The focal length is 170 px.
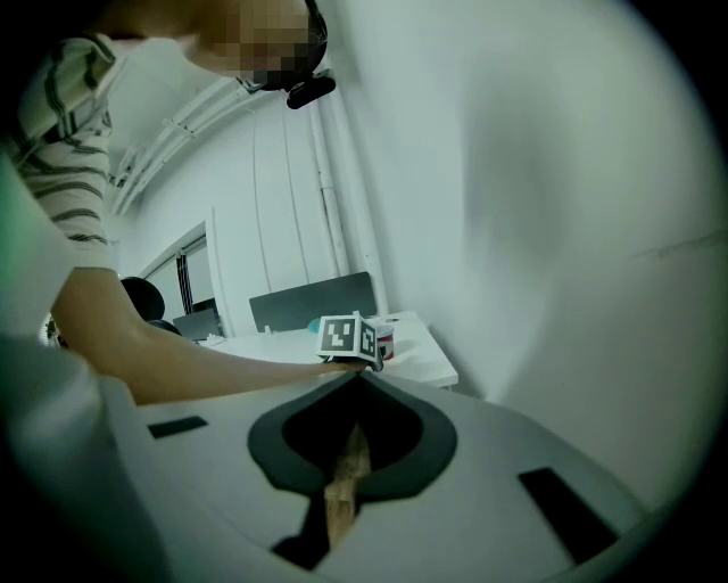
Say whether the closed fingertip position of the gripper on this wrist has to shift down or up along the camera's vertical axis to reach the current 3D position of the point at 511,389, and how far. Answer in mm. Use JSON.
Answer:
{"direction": "down", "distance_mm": 176}

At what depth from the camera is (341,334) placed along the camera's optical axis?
0.26 metres

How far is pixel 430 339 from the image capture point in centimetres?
51.0

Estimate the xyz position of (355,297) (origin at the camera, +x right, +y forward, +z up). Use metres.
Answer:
(-0.043, 0.908, -0.049)

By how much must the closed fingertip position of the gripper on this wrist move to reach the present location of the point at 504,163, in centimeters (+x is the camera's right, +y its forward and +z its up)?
(23.8, 9.0, 25.8)

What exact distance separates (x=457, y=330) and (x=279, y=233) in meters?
1.16

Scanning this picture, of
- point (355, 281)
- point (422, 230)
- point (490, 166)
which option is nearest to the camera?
point (490, 166)

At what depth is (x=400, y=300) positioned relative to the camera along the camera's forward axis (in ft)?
3.34

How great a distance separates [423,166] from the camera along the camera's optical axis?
0.53m

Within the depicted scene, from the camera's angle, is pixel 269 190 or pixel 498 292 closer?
pixel 498 292

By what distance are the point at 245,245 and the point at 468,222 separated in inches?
52.89

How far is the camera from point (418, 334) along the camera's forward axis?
1.896 ft

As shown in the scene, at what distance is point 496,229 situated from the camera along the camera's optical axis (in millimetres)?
277

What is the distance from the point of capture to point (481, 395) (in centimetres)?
42.2

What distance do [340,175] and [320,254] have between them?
523mm

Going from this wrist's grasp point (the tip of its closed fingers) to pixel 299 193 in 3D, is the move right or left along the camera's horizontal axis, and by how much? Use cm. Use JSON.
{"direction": "left", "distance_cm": 41.4}

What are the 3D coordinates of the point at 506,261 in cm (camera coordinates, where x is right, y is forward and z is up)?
(27.3, 27.1, 5.2)

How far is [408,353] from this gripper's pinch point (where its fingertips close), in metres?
0.40

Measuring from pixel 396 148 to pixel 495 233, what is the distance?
795 millimetres

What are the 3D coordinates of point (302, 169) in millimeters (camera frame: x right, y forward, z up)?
(-417, 996, 811)

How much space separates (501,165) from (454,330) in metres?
0.57

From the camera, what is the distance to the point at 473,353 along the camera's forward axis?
0.47 metres

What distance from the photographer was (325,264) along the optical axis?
104.3 cm

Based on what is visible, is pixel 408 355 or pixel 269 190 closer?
pixel 408 355

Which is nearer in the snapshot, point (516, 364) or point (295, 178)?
point (516, 364)

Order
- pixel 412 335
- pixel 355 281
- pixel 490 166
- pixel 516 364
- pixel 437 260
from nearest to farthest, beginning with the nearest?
pixel 490 166
pixel 516 364
pixel 412 335
pixel 437 260
pixel 355 281

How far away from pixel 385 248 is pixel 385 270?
0.13 m
